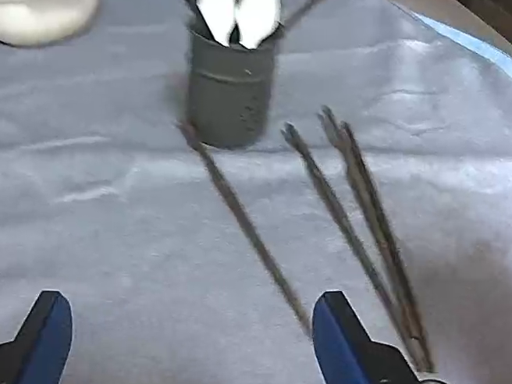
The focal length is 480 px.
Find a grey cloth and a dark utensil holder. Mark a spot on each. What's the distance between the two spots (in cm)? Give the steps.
Grey cloth: at (13, 175), depth ~ 38.2 cm
Dark utensil holder: at (229, 80), depth ~ 37.5 cm
Offset across the image ~ 19.4 cm
Depth offset = 38.2 - 37.5 = 0.7 cm
Total distance = sqrt(offset across the image**2 + depth offset**2) = sqrt(19.4**2 + 0.7**2) = 19.4 cm
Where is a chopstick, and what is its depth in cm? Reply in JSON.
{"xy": [186, 129], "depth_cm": 42.9}
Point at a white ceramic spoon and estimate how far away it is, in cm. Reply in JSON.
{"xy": [260, 2], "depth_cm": 37.7}
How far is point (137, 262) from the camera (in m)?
0.323
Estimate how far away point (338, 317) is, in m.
0.096
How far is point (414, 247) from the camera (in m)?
0.338
